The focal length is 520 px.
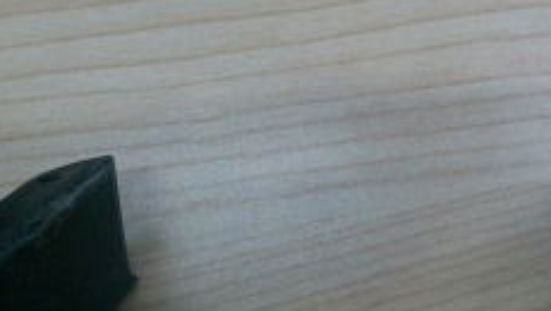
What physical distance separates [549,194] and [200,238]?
0.082 m

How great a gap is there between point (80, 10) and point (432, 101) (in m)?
0.097

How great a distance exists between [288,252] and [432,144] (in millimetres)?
44

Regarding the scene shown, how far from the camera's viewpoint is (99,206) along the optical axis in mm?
83

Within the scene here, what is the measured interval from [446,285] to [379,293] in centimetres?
1.5

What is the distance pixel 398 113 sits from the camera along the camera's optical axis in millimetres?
129

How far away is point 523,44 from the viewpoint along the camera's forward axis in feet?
0.446

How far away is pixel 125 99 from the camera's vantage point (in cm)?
13.4

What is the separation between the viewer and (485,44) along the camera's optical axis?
13.6cm

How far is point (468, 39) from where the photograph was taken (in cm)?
13.7

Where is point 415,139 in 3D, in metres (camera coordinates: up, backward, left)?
(0.004, -0.125, -0.035)

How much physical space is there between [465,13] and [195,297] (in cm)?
10.3

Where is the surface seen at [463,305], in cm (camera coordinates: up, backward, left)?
(-3.2, -10.8, -4.0)

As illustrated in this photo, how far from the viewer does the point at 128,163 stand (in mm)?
126

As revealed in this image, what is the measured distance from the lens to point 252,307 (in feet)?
0.363

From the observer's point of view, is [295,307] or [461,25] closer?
[295,307]

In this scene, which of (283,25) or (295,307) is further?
(283,25)

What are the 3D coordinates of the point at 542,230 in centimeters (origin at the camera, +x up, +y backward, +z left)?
(-1.7, -11.3, -6.1)

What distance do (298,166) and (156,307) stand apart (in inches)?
1.73

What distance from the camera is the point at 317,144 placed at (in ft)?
0.414
